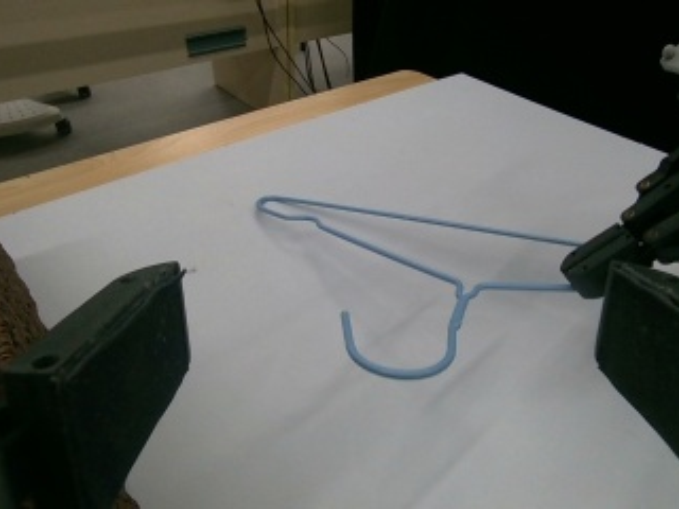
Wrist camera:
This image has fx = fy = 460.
Of the spot at (x=1, y=115) and the spot at (x=472, y=395), the more remote from the camera is the spot at (x=1, y=115).
The estimated depth of the spot at (x=353, y=454) from the camera is twenty-four centimetres.
From where the picture was taken, the spot at (x=179, y=414) is about twenty-five centimetres away.
Along the camera's viewing axis, the spot at (x=232, y=217) is thirty-nine centimetres out.
The spot at (x=179, y=414) lies at a distance from the spot at (x=1, y=115) of about one hundred seventy-one centimetres.
When the spot at (x=202, y=293) and the spot at (x=170, y=183) are compared by distance to the camera, the closer is the spot at (x=202, y=293).
A string stretched from the spot at (x=353, y=454) to the spot at (x=232, y=217) would measure twenty-three centimetres.
The distance from the spot at (x=170, y=183) to the spot at (x=202, y=293) is fifteen centimetres.
